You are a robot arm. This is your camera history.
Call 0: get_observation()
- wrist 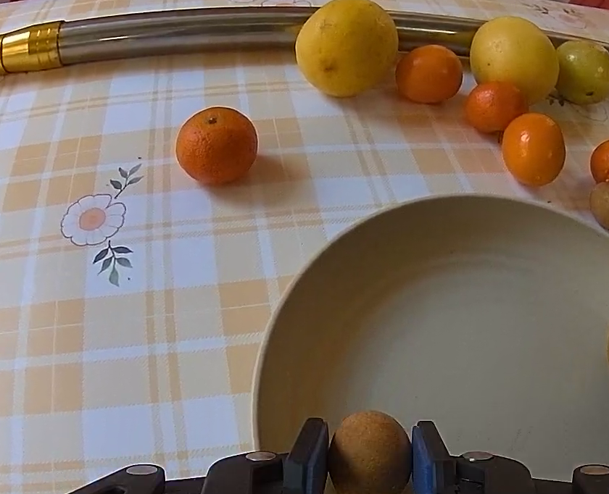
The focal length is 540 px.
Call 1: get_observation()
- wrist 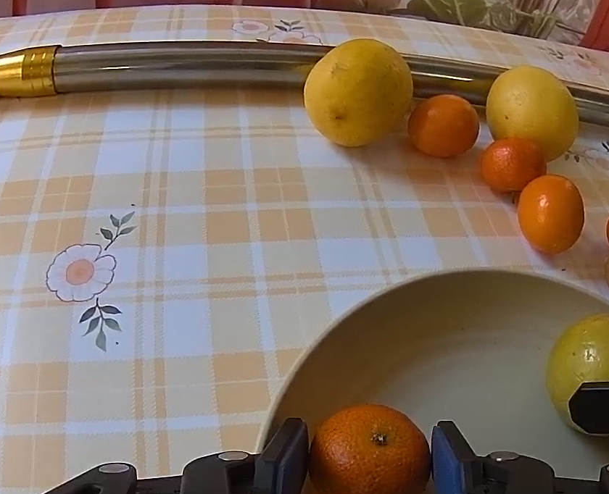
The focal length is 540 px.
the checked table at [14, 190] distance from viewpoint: 244 millimeters
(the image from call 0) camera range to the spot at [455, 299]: 214 millimeters
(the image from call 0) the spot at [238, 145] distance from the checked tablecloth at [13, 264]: 115 millimeters
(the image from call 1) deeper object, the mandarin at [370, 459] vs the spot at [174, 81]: the spot at [174, 81]
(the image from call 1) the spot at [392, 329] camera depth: 190 millimeters
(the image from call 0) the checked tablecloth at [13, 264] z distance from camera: 218 millimeters
